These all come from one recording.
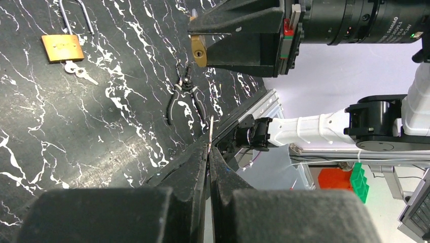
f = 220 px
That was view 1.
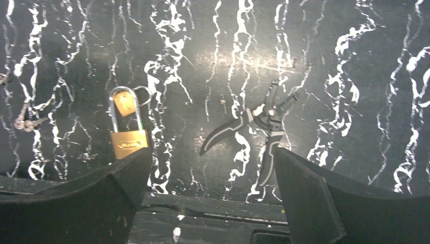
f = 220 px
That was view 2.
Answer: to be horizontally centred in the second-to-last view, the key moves right.
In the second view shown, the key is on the left.
